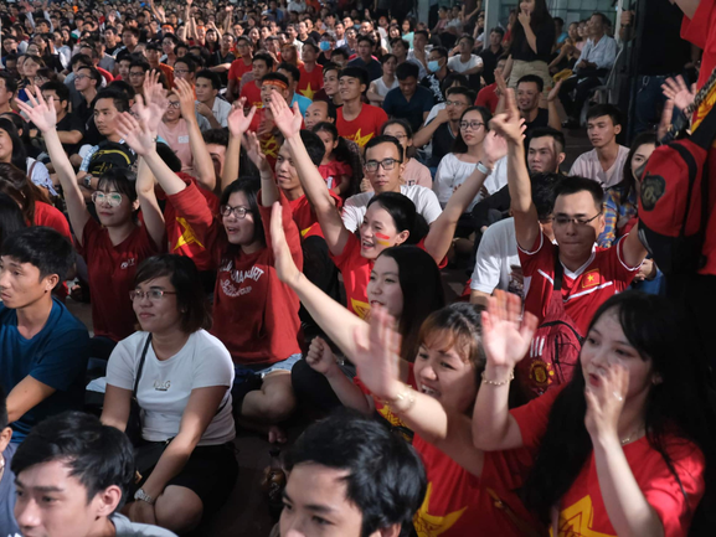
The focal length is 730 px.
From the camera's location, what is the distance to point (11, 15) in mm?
17125

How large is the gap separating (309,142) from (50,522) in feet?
9.98

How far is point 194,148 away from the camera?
3.59m

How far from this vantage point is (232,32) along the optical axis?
40.8ft

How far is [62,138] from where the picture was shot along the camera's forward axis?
19.5ft

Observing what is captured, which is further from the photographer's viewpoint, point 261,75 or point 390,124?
point 261,75

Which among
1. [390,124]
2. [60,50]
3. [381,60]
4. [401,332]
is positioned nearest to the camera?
[401,332]

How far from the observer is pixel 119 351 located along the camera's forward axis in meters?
2.49

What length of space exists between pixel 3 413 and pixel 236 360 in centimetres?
131

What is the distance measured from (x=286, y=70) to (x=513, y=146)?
17.1 ft

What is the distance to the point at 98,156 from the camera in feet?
15.2

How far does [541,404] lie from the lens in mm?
1713

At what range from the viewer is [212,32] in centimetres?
1125

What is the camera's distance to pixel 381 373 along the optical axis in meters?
1.50

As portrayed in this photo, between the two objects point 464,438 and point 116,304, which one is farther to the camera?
point 116,304

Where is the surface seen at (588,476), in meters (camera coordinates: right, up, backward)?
(0.49, -0.44, -1.56)

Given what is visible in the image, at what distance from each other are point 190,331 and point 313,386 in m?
0.56

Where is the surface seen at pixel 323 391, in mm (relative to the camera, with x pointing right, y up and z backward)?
(-133, -471, -2810)

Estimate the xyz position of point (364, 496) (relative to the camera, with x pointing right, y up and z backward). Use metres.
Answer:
(0.01, -0.43, -1.38)

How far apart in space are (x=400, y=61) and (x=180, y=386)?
6807 mm

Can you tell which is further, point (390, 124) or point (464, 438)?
point (390, 124)

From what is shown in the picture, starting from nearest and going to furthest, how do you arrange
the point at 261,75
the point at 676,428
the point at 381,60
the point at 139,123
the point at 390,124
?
the point at 676,428 → the point at 139,123 → the point at 390,124 → the point at 261,75 → the point at 381,60

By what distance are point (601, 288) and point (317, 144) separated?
2184mm
